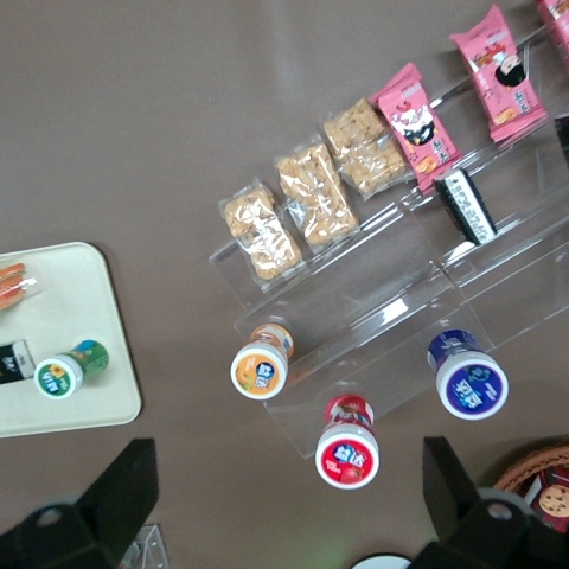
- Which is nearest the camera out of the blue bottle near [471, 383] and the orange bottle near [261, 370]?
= blue bottle
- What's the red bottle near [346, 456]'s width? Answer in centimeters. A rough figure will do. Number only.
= 5
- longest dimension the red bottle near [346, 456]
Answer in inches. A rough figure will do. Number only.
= 4
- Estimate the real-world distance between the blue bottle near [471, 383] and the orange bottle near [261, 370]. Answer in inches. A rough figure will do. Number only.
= 8
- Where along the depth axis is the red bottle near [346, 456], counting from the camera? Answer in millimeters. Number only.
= 393
